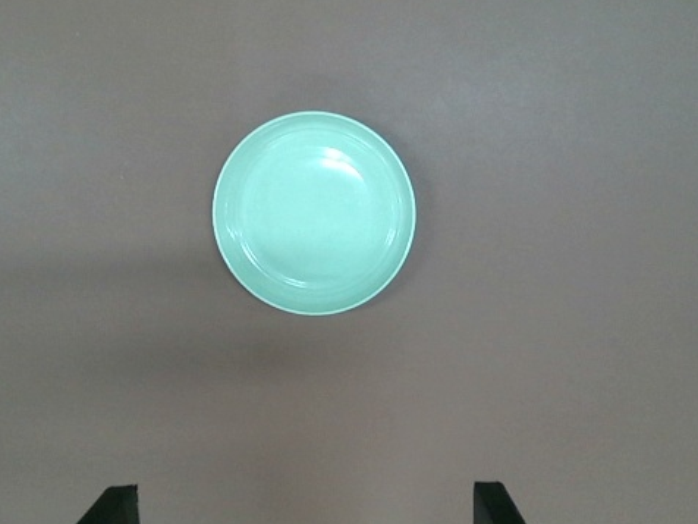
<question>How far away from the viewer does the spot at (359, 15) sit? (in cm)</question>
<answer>About 55 centimeters</answer>
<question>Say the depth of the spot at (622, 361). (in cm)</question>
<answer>About 60 centimeters</answer>
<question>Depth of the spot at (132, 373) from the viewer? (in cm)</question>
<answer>About 61 centimeters</answer>
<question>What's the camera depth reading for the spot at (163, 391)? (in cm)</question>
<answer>About 61 centimeters</answer>
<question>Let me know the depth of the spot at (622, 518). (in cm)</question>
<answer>About 63 centimeters</answer>
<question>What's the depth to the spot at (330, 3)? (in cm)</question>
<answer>About 55 centimeters</answer>
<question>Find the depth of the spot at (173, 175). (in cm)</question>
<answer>About 57 centimeters</answer>
